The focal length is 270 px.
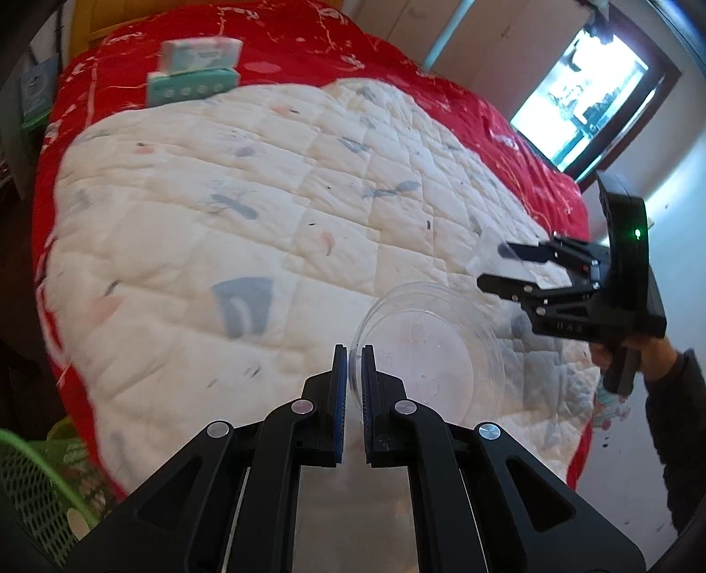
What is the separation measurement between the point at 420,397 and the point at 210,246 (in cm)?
16.6

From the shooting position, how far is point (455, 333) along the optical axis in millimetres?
164

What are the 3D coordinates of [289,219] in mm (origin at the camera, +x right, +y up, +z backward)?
(-56, 56, -225)

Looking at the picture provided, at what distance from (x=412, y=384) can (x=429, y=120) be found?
0.65 meters

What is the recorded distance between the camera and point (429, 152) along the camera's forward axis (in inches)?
18.10

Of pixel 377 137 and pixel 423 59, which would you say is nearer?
pixel 377 137

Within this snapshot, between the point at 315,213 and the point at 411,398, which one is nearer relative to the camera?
the point at 411,398

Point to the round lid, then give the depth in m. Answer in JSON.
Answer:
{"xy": [433, 347], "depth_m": 0.156}

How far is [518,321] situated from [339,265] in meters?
0.20

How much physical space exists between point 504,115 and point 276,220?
6.144 ft

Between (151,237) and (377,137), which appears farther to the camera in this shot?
(377,137)

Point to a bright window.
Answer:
(582,97)

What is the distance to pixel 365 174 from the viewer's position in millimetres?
314

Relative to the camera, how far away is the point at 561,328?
15.0 cm

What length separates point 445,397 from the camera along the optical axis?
141 millimetres

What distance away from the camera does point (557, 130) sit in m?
1.60

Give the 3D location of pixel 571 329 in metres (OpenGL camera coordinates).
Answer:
(0.153, -0.032, -0.145)

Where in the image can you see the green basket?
(39, 475)

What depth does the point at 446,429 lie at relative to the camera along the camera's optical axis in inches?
2.55

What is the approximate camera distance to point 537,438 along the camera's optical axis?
0.656 feet
